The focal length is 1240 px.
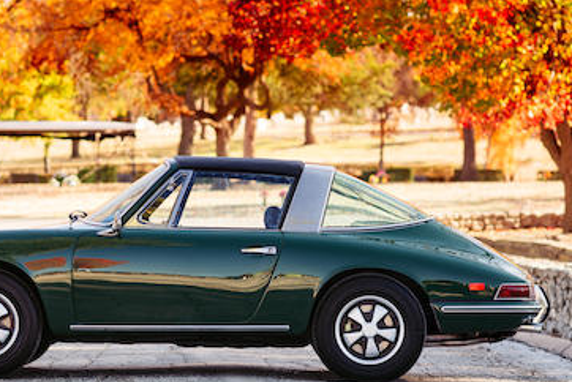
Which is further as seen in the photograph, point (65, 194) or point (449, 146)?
point (449, 146)

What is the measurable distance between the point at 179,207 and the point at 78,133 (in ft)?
114

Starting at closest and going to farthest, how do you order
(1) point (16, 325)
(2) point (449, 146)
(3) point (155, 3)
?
(1) point (16, 325) → (3) point (155, 3) → (2) point (449, 146)

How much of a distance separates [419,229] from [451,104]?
104 ft

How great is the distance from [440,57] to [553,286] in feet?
47.7

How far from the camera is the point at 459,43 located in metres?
25.7

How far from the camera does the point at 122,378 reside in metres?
8.49

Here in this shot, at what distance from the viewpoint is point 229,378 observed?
853cm

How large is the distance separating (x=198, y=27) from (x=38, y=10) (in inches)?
282

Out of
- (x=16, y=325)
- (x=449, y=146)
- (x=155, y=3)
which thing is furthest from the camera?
(x=449, y=146)

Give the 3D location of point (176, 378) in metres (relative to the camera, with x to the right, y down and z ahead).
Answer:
(-0.75, 1.29, 8.50)

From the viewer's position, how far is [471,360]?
10896mm

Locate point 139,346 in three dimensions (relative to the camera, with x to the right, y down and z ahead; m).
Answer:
(-1.35, 1.44, 11.39)

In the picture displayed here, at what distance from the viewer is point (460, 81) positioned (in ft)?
92.4

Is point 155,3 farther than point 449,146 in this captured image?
No

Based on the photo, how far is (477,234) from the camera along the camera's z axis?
3088 centimetres

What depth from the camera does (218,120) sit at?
143 ft

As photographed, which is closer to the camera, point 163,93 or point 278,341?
point 278,341

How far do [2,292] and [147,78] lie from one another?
1454 inches

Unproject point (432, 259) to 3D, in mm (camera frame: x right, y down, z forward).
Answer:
(969, 457, 8306)

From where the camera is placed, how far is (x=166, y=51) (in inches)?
1614

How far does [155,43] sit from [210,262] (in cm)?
3405

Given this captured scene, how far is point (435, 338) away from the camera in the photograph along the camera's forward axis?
27.7 feet
